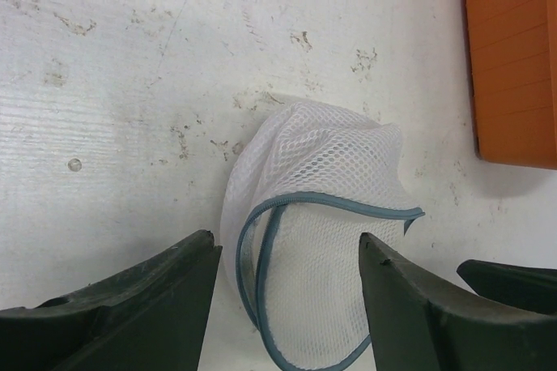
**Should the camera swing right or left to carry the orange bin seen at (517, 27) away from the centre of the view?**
left

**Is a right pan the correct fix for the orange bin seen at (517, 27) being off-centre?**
yes

